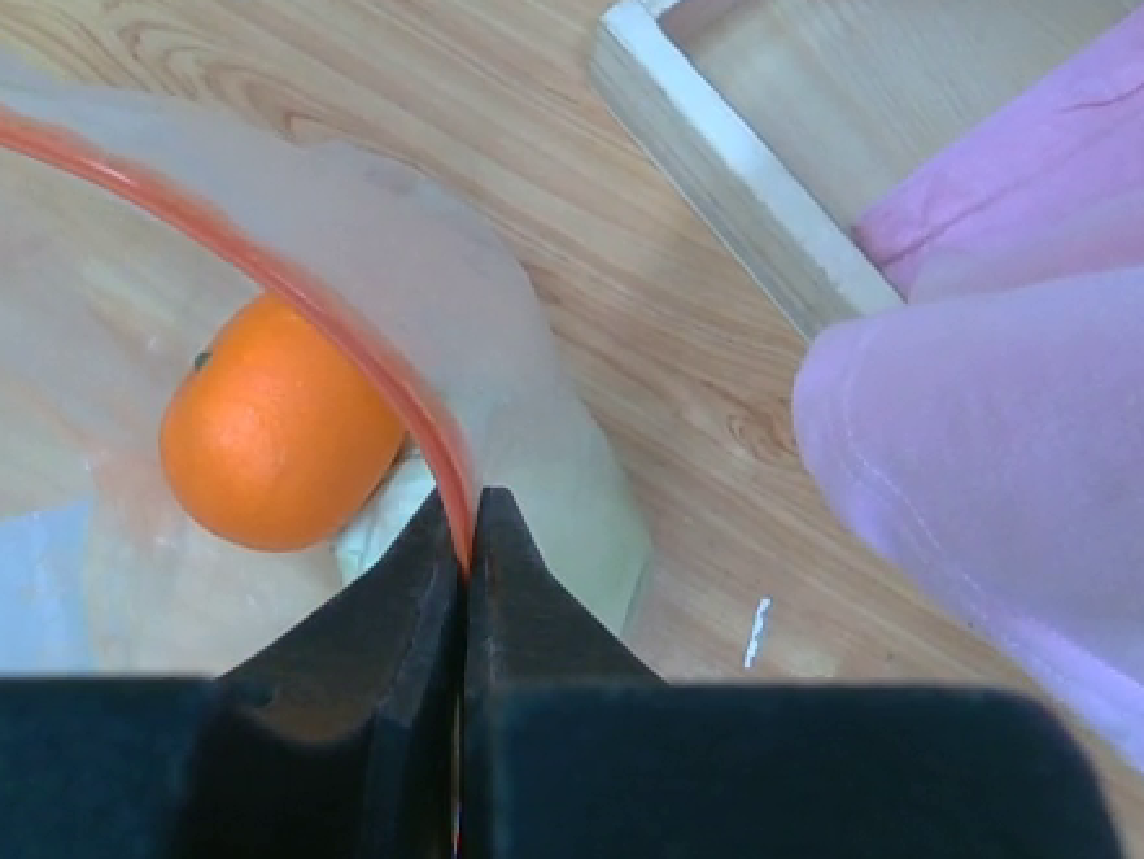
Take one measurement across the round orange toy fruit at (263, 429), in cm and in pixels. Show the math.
Actual size ≈ 6.2 cm
Edge pixels: (196, 368), (356, 512)
Apparent size = √((356 - 196)² + (512 - 368)²) = 215 px
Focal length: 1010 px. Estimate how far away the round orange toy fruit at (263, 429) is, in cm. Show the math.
Depth = focal length · actual size / apparent size = 1010 · 6.2 / 215 = 29.1 cm
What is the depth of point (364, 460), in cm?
29.4
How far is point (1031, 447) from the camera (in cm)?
14.8
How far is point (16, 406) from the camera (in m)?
0.373
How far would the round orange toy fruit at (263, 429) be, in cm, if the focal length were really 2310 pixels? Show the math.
Depth = focal length · actual size / apparent size = 2310 · 6.2 / 215 = 66.6 cm
